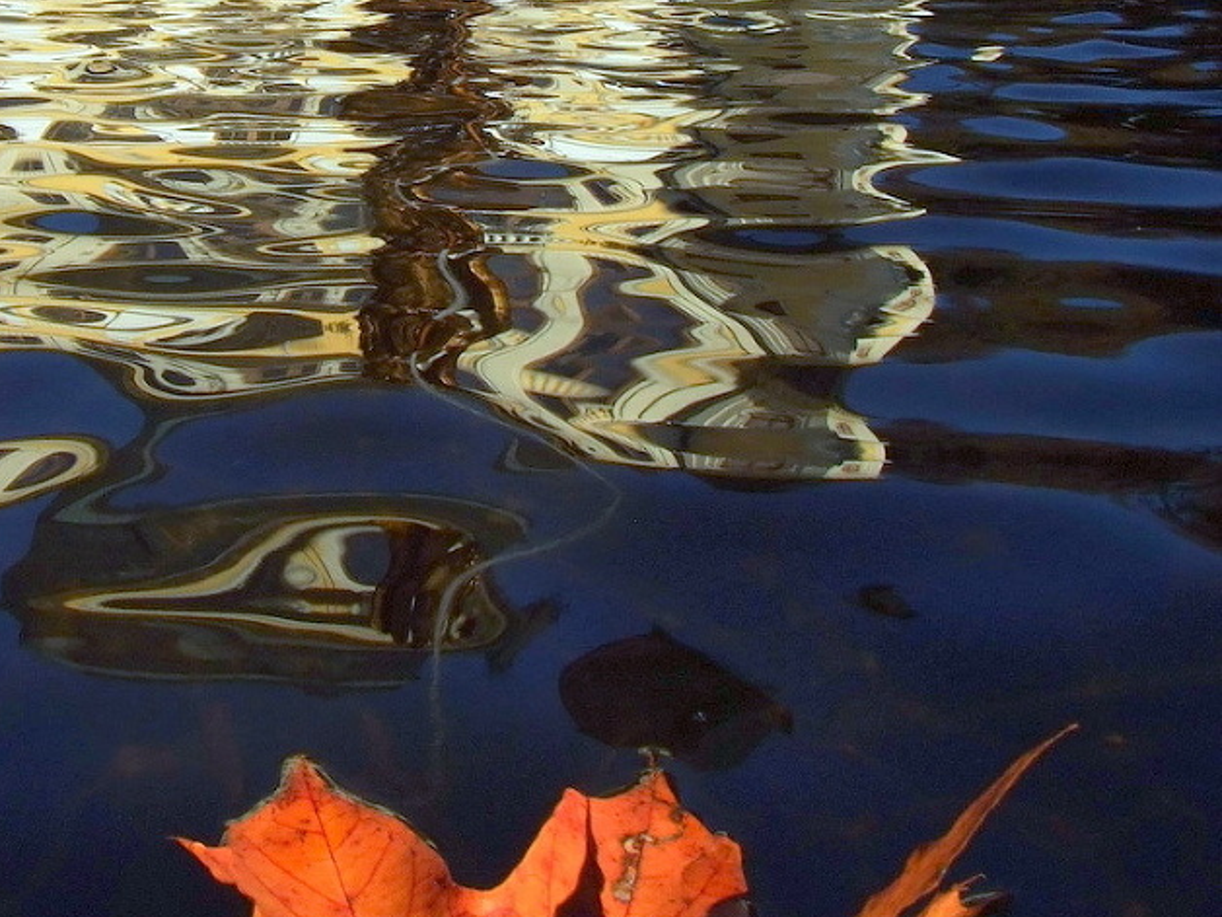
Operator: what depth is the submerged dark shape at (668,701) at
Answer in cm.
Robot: Looks like 43.6 centimeters.
